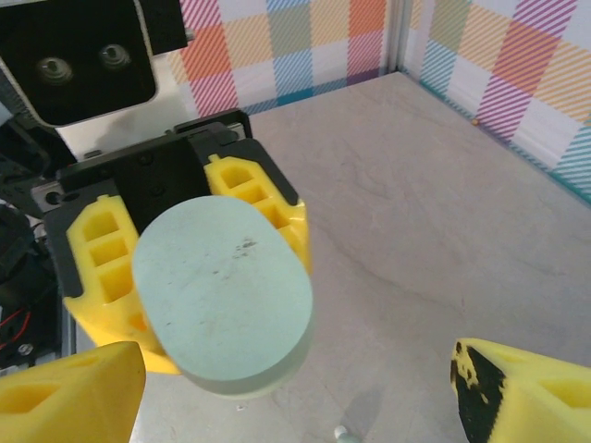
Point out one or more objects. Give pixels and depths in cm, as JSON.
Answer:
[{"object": "case", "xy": [221, 301], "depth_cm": 8.8}]

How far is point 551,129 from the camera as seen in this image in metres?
0.565

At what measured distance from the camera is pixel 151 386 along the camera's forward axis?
39.6 centimetres

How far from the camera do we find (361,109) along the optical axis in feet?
2.378

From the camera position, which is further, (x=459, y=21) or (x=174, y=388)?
(x=459, y=21)

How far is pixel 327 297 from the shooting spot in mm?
454

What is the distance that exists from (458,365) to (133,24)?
0.437ft

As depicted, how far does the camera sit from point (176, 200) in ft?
0.515

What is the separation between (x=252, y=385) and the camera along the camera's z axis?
8.3 centimetres

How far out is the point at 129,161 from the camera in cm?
14.6

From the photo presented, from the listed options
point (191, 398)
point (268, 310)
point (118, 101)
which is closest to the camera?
point (268, 310)

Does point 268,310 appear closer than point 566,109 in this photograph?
Yes

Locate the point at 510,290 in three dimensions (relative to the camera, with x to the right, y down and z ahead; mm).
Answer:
(264, 85, 444)

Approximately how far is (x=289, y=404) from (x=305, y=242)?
1.023 feet

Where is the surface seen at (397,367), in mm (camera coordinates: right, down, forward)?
(110, 158, 392)

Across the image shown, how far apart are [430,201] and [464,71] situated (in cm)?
30.6

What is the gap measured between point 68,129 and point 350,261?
0.392 metres

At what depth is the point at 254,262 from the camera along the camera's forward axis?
95 millimetres
